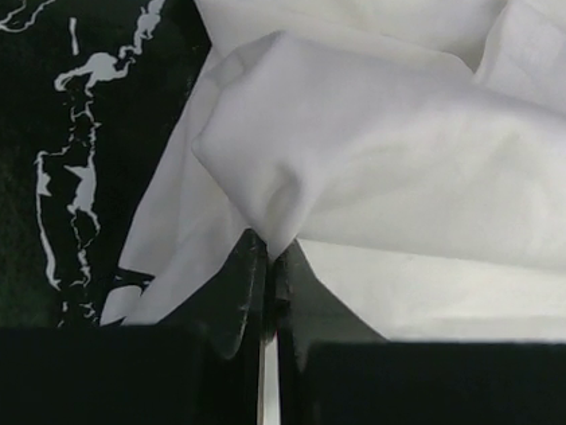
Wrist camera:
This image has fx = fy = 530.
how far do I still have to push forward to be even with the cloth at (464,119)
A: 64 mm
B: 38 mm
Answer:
B
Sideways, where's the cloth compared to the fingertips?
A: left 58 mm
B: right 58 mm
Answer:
B
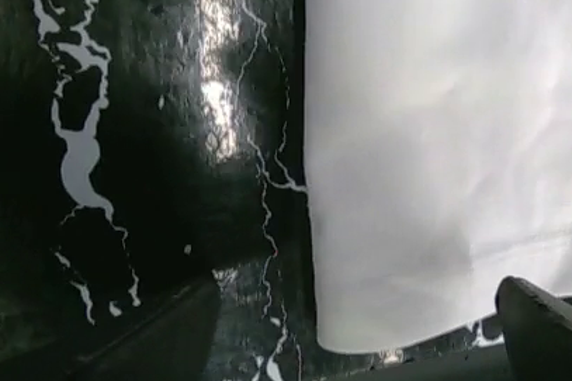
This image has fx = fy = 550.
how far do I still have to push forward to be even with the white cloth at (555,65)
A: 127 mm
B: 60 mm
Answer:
B
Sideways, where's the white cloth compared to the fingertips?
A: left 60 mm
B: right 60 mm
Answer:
B
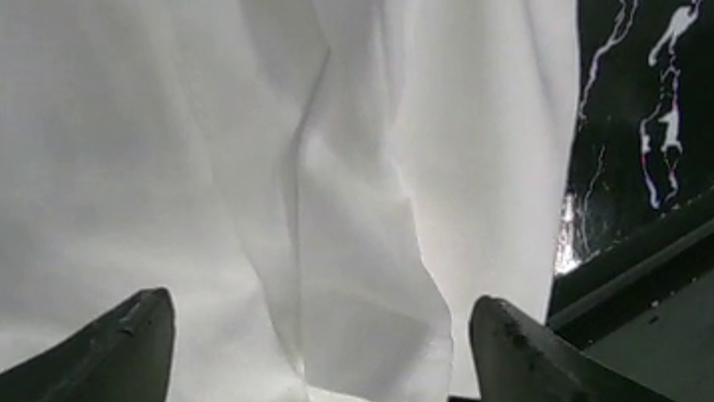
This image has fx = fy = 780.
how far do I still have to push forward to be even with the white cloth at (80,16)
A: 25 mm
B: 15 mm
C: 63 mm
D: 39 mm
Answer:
D
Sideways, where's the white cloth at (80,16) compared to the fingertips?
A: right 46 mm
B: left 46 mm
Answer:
B
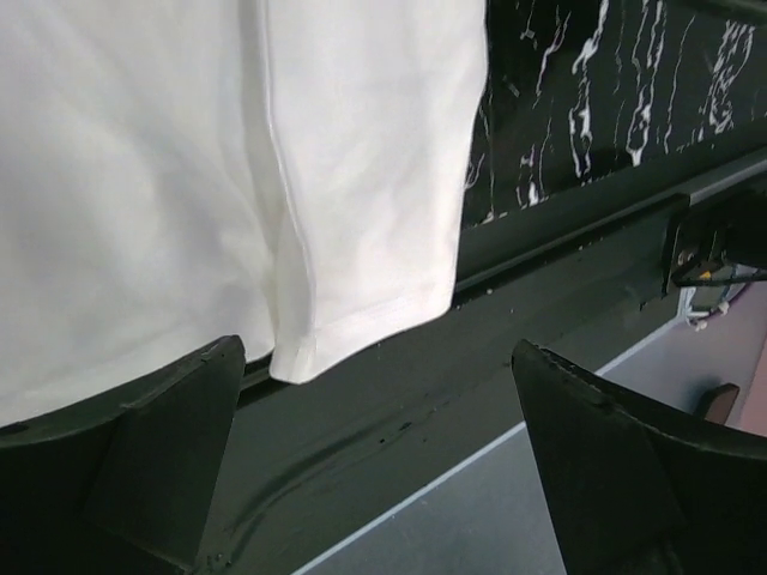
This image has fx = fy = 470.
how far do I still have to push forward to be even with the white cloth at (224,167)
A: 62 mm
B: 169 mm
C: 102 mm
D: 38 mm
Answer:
A
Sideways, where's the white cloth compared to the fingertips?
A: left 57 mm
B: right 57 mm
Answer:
A
